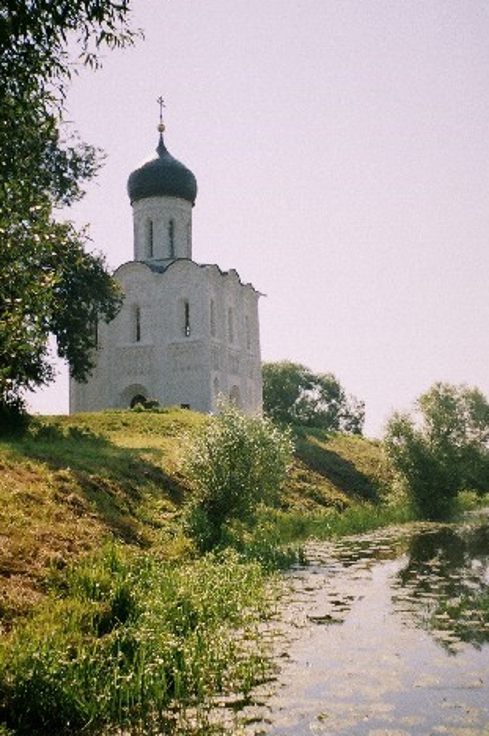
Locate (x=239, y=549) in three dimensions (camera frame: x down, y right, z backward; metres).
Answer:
(3.88, -0.10, -15.76)

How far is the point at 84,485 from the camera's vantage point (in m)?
16.5

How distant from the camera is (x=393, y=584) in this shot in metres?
12.5

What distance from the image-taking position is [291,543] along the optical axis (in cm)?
1851

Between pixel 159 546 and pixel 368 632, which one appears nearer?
pixel 368 632

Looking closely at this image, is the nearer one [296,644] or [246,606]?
[296,644]

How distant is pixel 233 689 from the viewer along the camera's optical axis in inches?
283

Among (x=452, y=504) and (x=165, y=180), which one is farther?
(x=165, y=180)

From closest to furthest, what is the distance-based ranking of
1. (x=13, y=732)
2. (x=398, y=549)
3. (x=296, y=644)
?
(x=13, y=732), (x=296, y=644), (x=398, y=549)

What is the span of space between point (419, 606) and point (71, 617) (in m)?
4.89

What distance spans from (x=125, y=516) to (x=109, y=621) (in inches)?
274

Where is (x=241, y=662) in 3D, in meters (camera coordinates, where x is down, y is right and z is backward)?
(3.19, -0.03, -7.97)

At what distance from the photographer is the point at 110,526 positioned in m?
14.9

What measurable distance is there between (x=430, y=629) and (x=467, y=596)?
7.56 ft

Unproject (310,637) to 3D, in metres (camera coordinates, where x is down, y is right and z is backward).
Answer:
(3.28, 0.80, -8.96)

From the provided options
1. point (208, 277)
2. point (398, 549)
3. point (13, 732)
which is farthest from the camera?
point (208, 277)

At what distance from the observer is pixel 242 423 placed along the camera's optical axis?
1827 centimetres

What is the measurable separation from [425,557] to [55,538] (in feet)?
26.6

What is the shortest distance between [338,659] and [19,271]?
669cm

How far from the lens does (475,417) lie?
64784mm

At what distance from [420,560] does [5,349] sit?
9915 mm

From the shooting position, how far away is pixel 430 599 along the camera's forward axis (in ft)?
36.3

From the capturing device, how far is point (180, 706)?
678 centimetres
